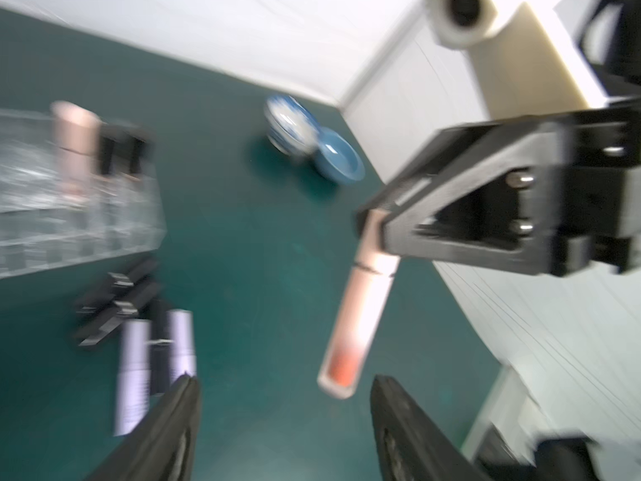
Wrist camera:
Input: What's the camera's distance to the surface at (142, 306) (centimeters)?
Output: 24.0 cm
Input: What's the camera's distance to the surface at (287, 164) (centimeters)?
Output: 51.2 cm
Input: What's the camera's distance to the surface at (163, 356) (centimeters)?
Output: 23.4 cm
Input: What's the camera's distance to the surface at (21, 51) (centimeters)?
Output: 28.3 cm
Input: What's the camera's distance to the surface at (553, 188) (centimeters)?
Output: 12.6 cm
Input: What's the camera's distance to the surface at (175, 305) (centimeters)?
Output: 27.3 cm
